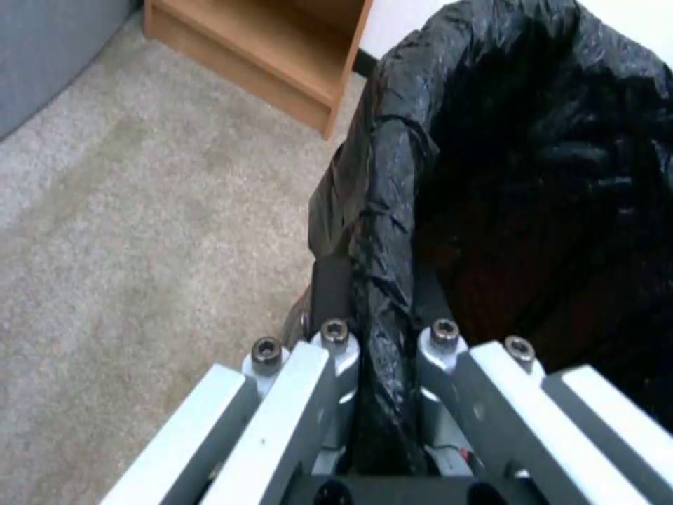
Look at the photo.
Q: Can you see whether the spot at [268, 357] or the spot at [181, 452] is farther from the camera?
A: the spot at [268, 357]
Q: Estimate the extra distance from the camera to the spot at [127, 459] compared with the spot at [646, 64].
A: 0.16 meters
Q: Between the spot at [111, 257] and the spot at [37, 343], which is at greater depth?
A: the spot at [111, 257]
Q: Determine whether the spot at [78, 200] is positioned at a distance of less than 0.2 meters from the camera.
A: no
